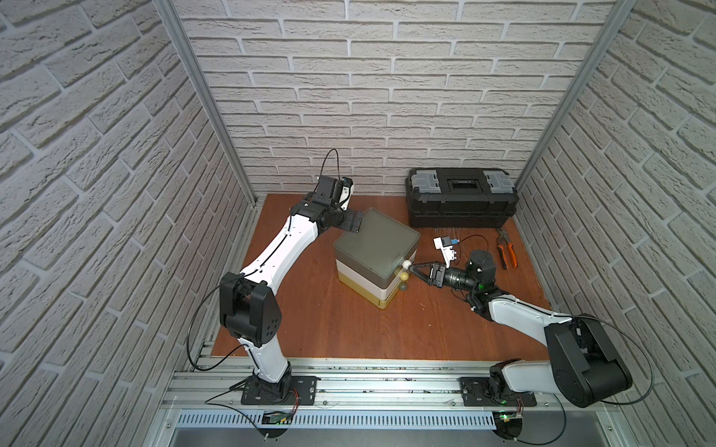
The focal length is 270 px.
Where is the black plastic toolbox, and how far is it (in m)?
(480, 184), 1.043 m
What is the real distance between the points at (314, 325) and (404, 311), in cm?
29.9
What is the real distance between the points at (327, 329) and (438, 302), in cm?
38.3
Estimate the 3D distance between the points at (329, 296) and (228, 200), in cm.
56.1
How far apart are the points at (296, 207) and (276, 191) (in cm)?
69.3
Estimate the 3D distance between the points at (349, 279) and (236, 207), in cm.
60.9
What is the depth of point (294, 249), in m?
0.536
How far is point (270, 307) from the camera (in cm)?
46.8
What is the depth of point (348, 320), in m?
0.888
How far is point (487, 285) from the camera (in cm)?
69.8
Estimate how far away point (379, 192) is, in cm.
123.8
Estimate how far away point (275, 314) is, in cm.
49.3
